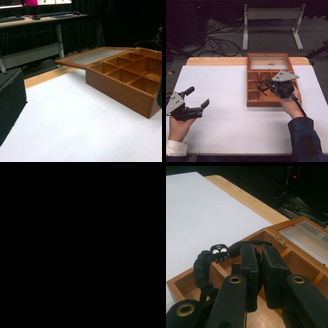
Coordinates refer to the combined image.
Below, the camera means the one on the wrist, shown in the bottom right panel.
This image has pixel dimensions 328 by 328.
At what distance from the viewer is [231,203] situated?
16.87 inches

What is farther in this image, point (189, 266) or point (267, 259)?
point (189, 266)

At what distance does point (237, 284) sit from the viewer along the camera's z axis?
0.064 metres

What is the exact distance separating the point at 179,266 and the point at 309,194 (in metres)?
1.864

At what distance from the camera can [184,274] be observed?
18.4cm

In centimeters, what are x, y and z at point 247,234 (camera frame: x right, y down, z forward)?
(0.2, -2.9, 34.8)

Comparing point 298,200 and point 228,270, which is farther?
point 298,200

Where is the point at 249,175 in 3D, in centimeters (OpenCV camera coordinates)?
(2.3, -75.4, 153.5)

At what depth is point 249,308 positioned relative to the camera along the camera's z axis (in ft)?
0.244

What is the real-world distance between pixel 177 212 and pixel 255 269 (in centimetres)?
34.4

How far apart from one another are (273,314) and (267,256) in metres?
0.173

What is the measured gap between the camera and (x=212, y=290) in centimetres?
8.0

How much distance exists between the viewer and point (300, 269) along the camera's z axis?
258 millimetres

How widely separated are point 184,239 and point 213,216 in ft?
0.341

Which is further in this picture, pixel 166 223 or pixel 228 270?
pixel 166 223

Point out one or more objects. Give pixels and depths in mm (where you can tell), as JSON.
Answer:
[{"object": "small skull bead", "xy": [218, 252], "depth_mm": 93}, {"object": "bracelet", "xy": [201, 267]}]

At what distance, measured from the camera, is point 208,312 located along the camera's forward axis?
6.1 cm

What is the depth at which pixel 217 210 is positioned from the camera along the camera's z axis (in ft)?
1.283
